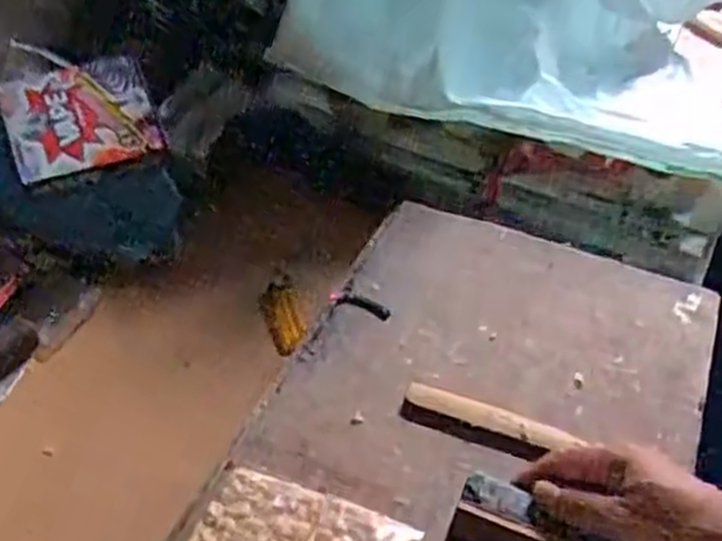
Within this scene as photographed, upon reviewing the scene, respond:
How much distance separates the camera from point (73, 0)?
0.807m

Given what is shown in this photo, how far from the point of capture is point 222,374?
74.2cm

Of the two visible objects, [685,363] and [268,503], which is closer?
[268,503]

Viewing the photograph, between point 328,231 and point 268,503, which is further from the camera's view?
point 328,231

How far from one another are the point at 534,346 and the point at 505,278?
0.080 meters

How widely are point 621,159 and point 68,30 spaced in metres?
0.590

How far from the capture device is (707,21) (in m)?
1.210

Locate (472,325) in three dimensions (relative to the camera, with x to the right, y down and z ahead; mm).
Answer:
(94, 46, 711)

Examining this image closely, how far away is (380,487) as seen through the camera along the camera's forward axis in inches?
23.18

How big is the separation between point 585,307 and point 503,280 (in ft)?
0.245

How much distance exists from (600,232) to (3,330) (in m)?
0.605

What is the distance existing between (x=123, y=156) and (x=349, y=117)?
0.258m

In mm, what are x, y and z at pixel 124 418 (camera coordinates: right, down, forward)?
(-197, 123, 691)

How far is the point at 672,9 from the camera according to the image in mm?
1114

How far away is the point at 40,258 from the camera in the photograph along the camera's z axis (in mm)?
766

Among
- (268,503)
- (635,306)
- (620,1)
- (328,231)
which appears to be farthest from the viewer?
(620,1)

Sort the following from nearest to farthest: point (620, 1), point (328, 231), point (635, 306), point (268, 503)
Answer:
point (268, 503) < point (635, 306) < point (328, 231) < point (620, 1)

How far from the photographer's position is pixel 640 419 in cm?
64.2

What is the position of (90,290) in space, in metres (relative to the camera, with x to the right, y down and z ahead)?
(-0.251, 0.018, 0.768)

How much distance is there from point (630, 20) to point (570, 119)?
367 mm

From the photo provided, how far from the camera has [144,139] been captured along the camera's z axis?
804 millimetres

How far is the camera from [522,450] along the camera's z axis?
0.614 meters

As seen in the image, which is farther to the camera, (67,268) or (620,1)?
(620,1)
